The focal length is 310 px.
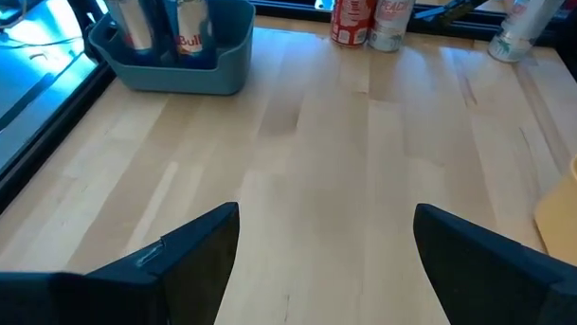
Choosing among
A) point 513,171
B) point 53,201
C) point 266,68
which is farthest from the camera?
point 266,68

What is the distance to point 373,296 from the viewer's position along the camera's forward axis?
0.280 m

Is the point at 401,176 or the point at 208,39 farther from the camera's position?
the point at 208,39

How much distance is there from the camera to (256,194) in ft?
1.128

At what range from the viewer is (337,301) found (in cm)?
27.6

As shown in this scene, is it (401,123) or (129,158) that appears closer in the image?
(129,158)

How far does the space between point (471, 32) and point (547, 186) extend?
32.3 cm

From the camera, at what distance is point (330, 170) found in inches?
14.43

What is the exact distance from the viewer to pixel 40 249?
0.983ft

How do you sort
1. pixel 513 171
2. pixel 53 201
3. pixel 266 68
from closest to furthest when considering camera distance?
pixel 53 201 → pixel 513 171 → pixel 266 68

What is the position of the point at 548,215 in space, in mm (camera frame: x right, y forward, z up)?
(263, 306, -54)

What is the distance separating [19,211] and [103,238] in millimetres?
104

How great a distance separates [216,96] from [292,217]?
0.723ft

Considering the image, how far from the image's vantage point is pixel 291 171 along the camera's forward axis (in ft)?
1.196

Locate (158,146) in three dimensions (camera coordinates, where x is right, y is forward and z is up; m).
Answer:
(-0.163, 0.384, 0.020)

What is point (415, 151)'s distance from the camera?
0.387 meters

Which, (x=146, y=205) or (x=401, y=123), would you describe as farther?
(x=401, y=123)

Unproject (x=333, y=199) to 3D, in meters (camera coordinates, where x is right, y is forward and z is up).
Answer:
(0.049, 0.342, -0.041)

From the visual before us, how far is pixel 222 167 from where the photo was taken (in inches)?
14.42

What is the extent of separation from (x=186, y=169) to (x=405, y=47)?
0.421 m

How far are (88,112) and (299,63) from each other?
0.315 m

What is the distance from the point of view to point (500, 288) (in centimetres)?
6.5

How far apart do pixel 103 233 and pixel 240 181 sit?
0.149 meters
